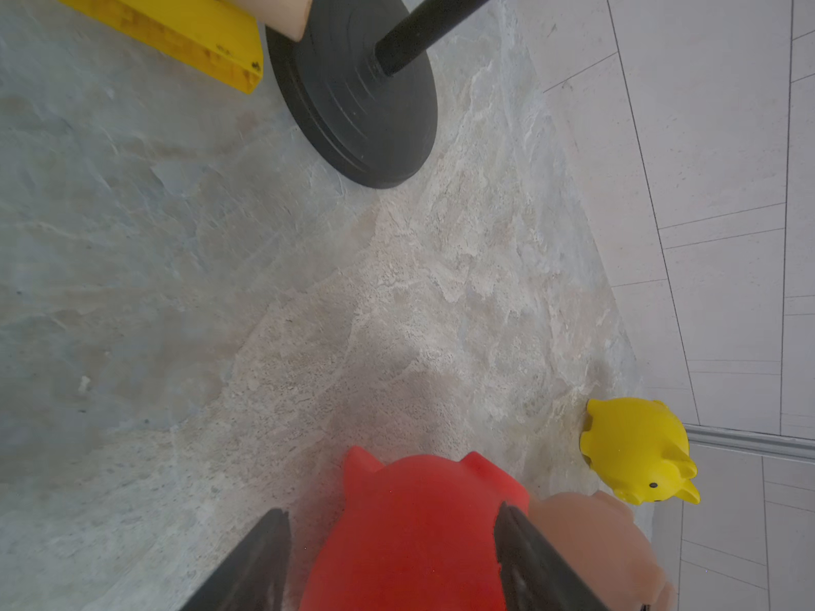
gripper to the yellow piggy bank: go left or go right?
right
What's the camera depth reading for the yellow piggy bank (millimeters)?
392 mm
